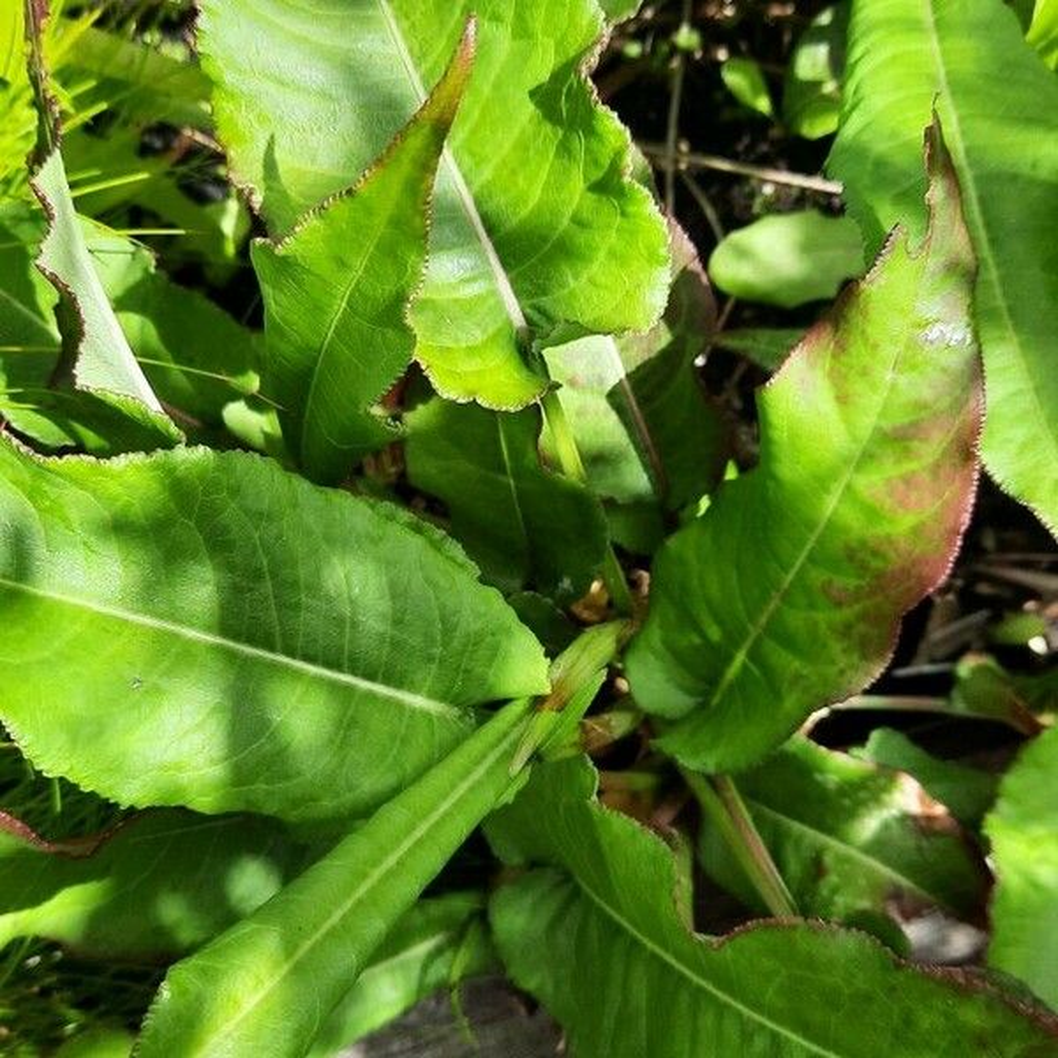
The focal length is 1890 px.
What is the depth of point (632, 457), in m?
0.45
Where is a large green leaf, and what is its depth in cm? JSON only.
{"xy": [824, 512], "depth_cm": 37.8}
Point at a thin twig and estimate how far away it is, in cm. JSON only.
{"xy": [739, 170], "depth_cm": 53.3}
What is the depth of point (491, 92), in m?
0.38
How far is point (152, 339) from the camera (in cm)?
45.7
